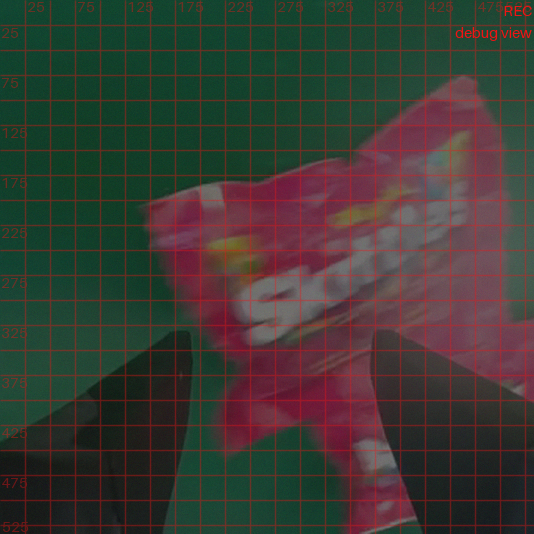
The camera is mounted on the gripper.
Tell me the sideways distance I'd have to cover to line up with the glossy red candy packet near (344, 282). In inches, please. right: 0.4 in
